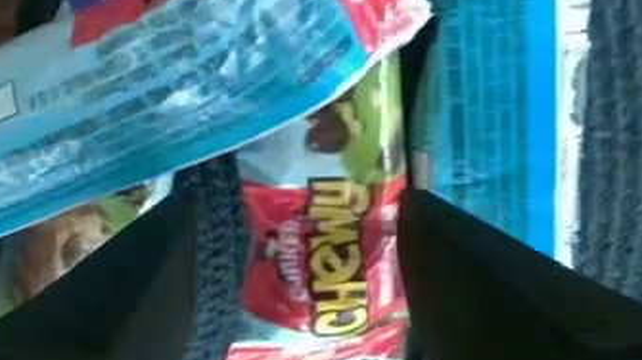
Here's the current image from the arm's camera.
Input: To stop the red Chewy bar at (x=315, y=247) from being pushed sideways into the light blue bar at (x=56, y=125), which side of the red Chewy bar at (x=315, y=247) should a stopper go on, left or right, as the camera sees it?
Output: left
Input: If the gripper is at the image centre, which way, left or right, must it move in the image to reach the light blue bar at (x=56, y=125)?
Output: left
